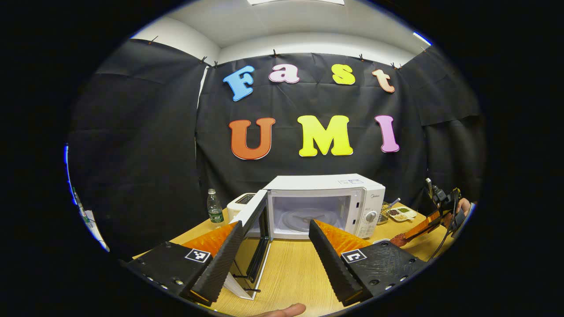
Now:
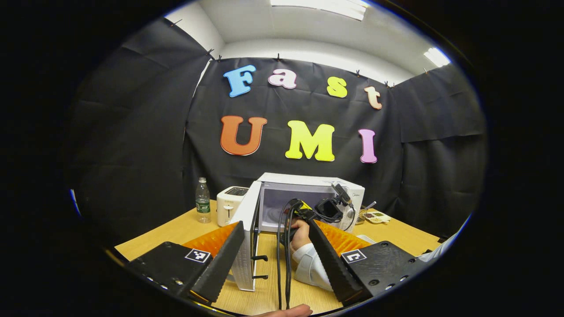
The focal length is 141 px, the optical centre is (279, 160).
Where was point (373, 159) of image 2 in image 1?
[395, 147]
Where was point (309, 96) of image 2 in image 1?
[315, 88]
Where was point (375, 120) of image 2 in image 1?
[390, 104]
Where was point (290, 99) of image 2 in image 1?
[295, 94]
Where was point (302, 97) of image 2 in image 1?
[308, 90]
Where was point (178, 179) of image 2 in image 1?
[195, 189]
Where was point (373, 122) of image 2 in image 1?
[389, 106]
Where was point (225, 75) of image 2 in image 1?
[225, 79]
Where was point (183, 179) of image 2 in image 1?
[201, 190]
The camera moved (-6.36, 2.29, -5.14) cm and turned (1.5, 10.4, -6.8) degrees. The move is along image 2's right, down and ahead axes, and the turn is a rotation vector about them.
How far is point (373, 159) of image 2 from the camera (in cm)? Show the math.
In image 1: (395, 147)
Lens distortion: too large to triangulate
Depth ≈ 88.0 cm
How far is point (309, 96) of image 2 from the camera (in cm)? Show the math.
In image 1: (315, 88)
Lens distortion: too large to triangulate
Depth ≈ 92.4 cm
